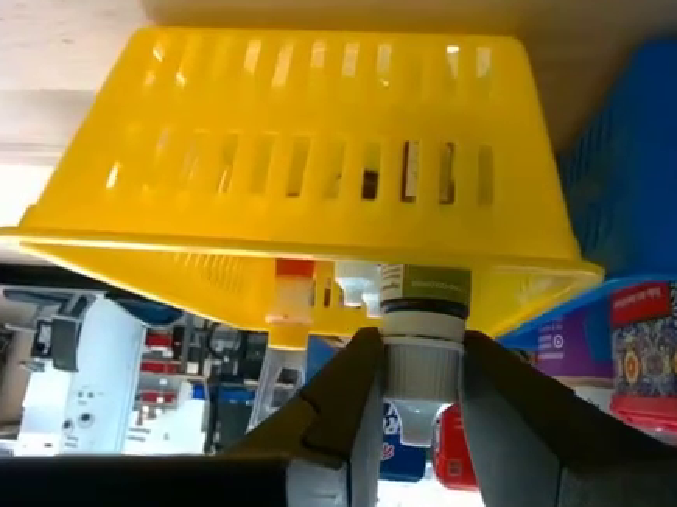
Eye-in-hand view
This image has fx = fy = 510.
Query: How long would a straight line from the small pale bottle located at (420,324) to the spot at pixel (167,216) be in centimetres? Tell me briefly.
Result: Estimated: 5 cm.
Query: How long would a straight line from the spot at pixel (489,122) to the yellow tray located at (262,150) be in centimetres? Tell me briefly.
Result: Estimated: 4 cm.
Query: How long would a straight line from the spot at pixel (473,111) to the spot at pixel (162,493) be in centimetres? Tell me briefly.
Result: Estimated: 8 cm.
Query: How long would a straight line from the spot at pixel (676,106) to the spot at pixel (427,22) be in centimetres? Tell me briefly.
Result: Estimated: 5 cm.
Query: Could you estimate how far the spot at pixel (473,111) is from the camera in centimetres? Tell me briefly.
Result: Approximately 10 cm.
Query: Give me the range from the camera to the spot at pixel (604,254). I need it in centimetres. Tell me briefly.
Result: 9 cm, roughly.
